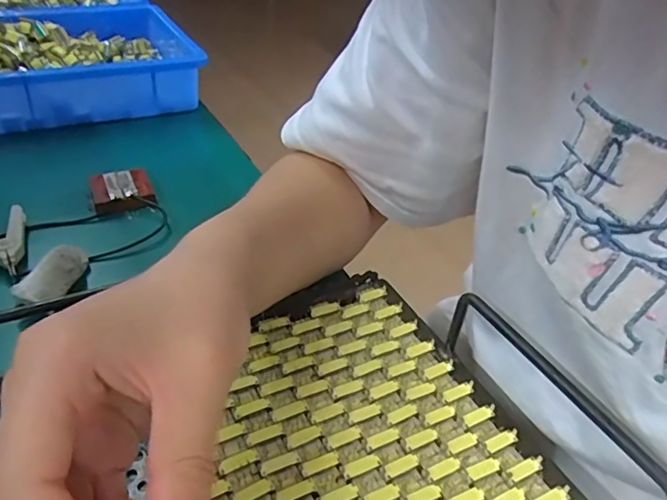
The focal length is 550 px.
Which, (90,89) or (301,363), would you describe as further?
(90,89)

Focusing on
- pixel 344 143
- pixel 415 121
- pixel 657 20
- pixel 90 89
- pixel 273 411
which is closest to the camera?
pixel 657 20

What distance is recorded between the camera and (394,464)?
10.37 inches

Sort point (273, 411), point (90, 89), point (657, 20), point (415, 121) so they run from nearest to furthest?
1. point (657, 20)
2. point (273, 411)
3. point (415, 121)
4. point (90, 89)

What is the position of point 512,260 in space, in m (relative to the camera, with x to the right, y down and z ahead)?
(0.103, 0.006, 0.330)

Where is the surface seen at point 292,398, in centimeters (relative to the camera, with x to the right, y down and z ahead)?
(-2.1, 7.8, 28.9)

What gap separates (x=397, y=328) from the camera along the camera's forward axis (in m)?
0.34

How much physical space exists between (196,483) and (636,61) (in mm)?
222

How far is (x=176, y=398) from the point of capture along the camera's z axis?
175 millimetres

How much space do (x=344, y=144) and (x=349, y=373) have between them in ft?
0.47

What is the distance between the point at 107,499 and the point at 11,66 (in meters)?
0.58

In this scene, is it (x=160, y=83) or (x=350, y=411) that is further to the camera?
(x=160, y=83)

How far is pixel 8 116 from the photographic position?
1.750 ft

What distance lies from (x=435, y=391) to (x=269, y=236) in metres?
0.12

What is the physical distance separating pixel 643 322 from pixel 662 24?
0.12 m

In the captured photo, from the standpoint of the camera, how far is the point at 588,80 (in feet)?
0.80

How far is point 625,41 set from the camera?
22.6 cm

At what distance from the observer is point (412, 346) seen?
325mm

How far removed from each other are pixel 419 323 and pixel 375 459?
0.10 metres

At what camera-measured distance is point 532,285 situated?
0.33m

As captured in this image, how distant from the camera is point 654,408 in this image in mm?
263

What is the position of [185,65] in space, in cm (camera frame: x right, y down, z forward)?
(-15.6, -19.5, 57.5)

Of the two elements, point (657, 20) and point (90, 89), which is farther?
point (90, 89)
